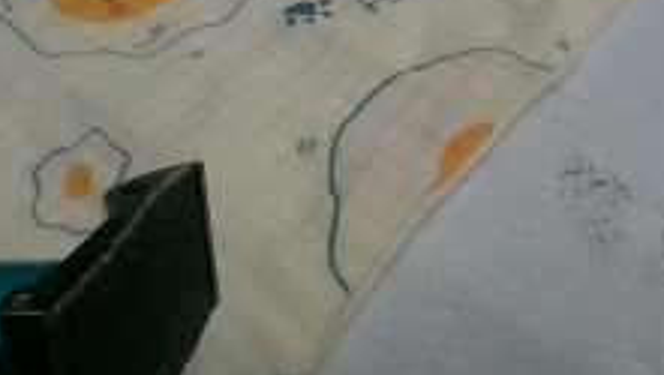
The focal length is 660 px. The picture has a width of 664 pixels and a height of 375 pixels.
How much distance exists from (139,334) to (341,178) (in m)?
0.086

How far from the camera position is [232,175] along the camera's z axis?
0.166m

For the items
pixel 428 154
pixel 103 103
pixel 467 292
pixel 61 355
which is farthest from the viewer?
pixel 103 103

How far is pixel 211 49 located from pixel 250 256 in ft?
0.238

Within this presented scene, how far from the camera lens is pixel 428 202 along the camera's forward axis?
0.504 ft

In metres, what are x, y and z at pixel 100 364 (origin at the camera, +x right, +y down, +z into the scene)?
(-0.024, 0.019, 0.073)

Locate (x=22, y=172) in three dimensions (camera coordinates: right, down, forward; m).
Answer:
(-0.077, -0.004, 0.175)

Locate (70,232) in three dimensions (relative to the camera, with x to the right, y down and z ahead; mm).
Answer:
(-61, 10, 162)

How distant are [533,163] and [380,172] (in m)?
0.038

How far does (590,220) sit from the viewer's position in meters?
0.145

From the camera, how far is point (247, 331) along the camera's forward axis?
141 millimetres

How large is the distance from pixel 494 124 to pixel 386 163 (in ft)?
0.099

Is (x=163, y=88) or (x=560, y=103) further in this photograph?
(x=163, y=88)

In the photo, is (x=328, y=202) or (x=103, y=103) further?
(x=103, y=103)

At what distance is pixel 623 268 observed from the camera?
13.7cm

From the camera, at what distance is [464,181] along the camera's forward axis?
0.512 ft

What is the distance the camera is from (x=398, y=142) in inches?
6.54

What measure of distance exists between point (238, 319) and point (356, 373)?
2.8cm

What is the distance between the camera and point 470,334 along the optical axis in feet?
0.438

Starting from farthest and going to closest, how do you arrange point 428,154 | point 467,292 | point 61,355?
point 428,154 → point 467,292 → point 61,355

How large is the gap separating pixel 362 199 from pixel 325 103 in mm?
34

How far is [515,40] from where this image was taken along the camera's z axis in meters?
0.183

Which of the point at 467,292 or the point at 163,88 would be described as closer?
the point at 467,292
